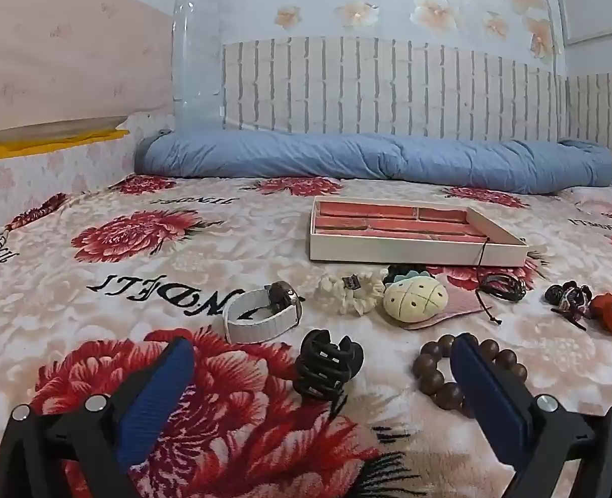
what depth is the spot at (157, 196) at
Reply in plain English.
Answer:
83.1 centimetres, roughly.
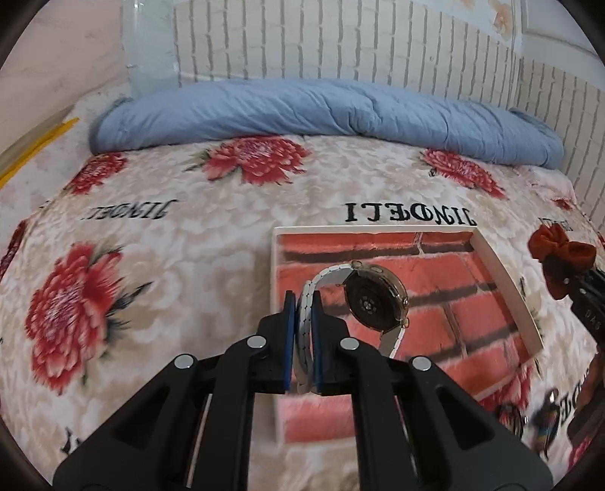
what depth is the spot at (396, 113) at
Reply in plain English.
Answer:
58.3 centimetres, roughly.
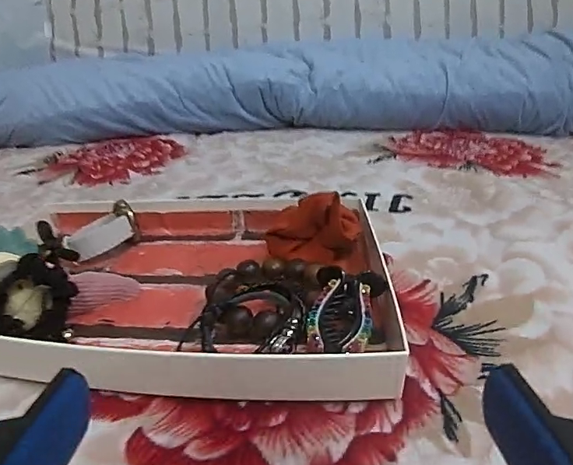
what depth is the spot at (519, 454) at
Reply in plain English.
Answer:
8.5 centimetres, roughly.
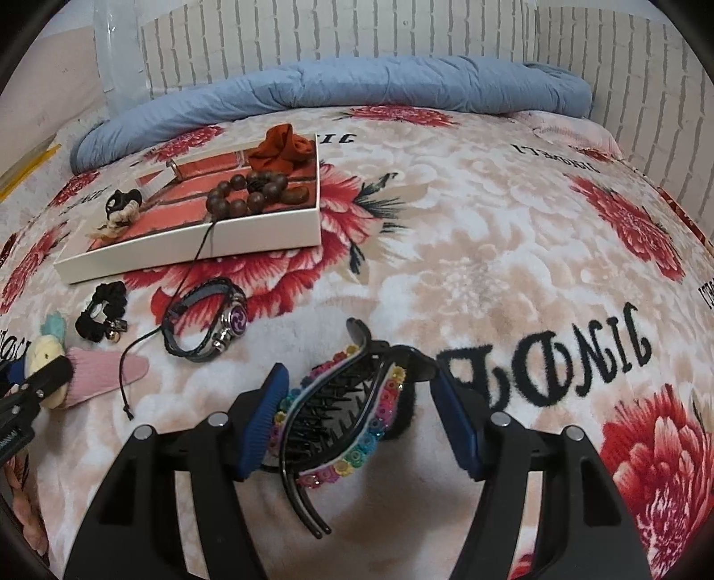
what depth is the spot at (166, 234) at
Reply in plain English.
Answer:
17.8 centimetres, roughly.
